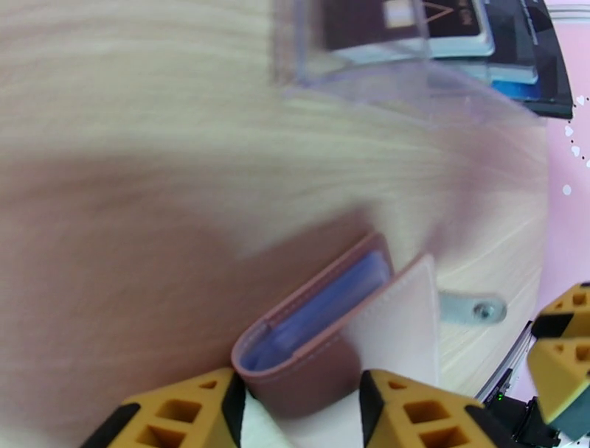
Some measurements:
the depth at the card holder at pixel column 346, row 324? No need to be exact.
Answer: 9 cm
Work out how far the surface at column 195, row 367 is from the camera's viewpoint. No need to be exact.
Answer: 9 cm
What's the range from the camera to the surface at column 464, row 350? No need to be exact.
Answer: 22 cm
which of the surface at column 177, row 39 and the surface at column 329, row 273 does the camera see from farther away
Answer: the surface at column 329, row 273
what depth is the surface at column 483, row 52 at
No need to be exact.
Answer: 7 cm
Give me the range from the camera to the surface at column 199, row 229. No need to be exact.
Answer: 8 cm
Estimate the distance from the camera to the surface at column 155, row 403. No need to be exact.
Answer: 6 cm
